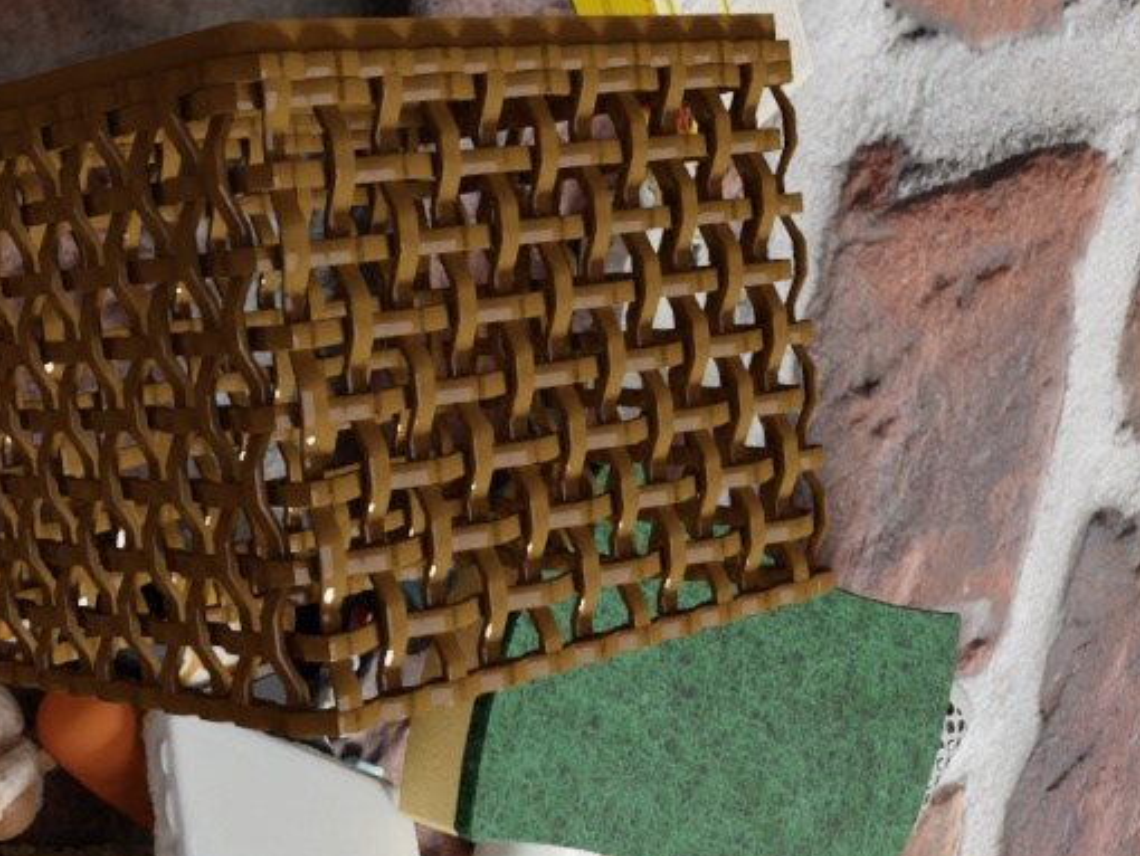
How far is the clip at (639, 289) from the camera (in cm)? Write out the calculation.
Endpoints: (642, 155), (644, 463)
Physical span ≈ 15.3 cm
Apparent span = √((644 − 642)² + (463 − 155)²) = 308 px
Focal length ≈ 2050 px
Distance = focal length × physical span ÷ apparent span = 2050 × 15.3 ÷ 308 = 101.8 cm
